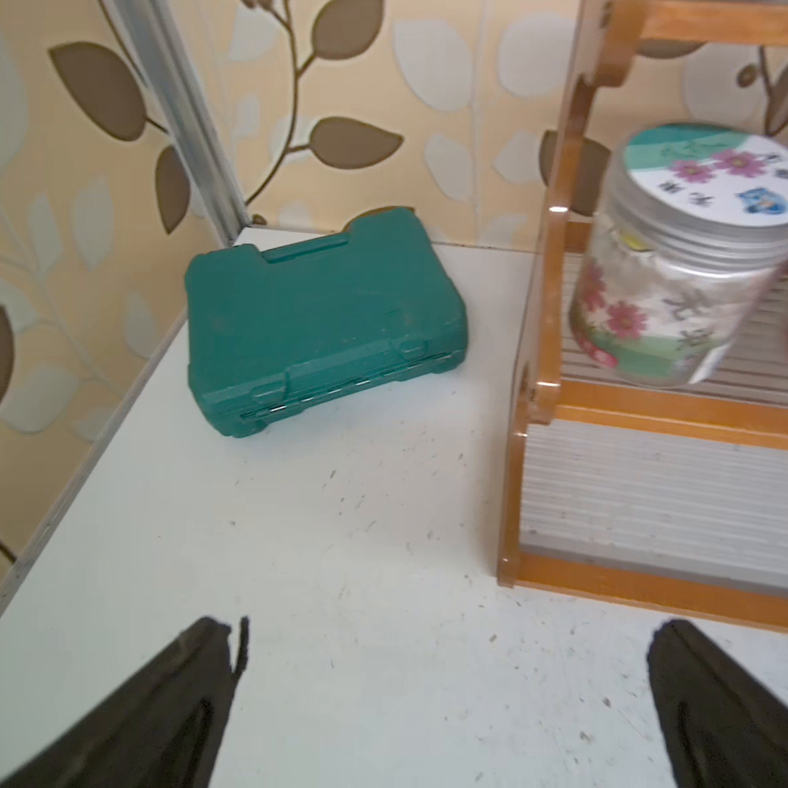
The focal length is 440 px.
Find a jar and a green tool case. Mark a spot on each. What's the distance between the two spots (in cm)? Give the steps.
Jar: at (706, 213), depth ≈ 16.3 cm
Green tool case: at (338, 315), depth ≈ 39.4 cm
Gap across the image ≈ 19.2 cm
Depth gap = 39.4 - 16.3 = 23.1 cm
Straight-line distance = sqrt(gap across the image^2 + depth gap^2) = sqrt(19.2^2 + 23.1^2) = 30.0 cm
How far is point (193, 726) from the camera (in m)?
0.083
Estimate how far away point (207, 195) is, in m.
0.536
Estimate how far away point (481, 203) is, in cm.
52.1
